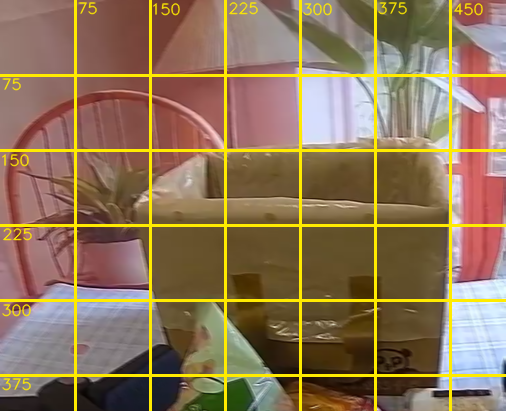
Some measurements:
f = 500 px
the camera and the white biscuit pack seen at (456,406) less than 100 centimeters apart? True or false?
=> True
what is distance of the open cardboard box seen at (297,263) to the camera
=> The open cardboard box seen at (297,263) sits about 45 centimeters away.
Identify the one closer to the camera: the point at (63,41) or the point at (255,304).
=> Pretty sure it's the point at (255,304).
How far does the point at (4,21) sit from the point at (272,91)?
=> Approximately 46 centimeters.
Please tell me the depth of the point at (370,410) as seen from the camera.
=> Its depth is about 42 centimeters.
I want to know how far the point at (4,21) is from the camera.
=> That's 70 centimeters.
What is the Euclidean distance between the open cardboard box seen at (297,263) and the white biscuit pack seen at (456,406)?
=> I'd say 21 centimeters.
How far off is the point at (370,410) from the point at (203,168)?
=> Just about 36 centimeters.
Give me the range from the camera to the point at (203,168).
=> Maybe 64 centimeters.
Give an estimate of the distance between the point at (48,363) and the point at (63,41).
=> That's roughly 47 centimeters.
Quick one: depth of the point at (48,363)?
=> Looks like 62 centimeters.
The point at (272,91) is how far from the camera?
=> 78 centimeters.
